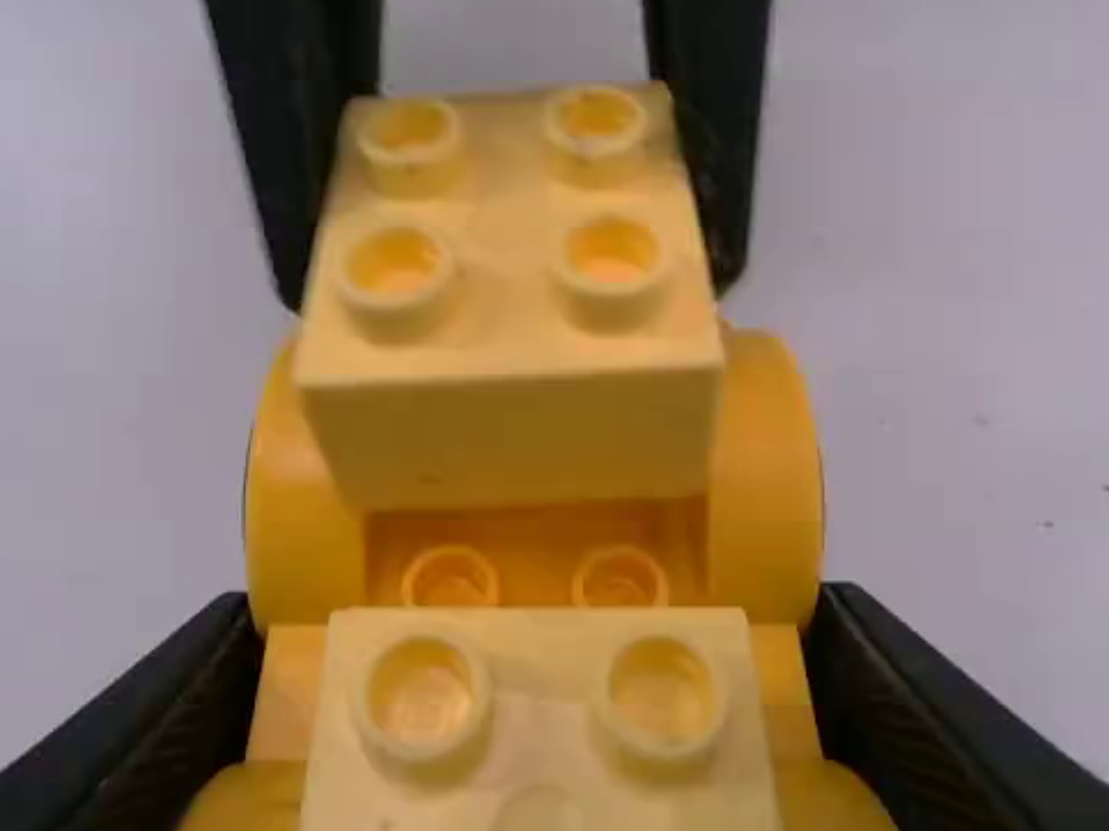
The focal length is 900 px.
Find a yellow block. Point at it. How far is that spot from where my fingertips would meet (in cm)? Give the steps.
Where the fingertips would meet: at (549, 641), depth ≈ 9.5 cm
Yellow block: at (510, 345), depth ≈ 6.8 cm
Forward = object depth − fingertip depth = 6.8 − 9.5 = -2.7 cm
Right of the fingertips ≈ -0.3 cm
Down from the fingertips ≈ -3.2 cm
Distance = √(forward² + right² + down²) = √((-2.7)² + (-0.3)² + (-3.2)²) = 4.2 cm
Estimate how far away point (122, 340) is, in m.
0.14
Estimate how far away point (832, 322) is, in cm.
14.0
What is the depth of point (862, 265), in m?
0.15
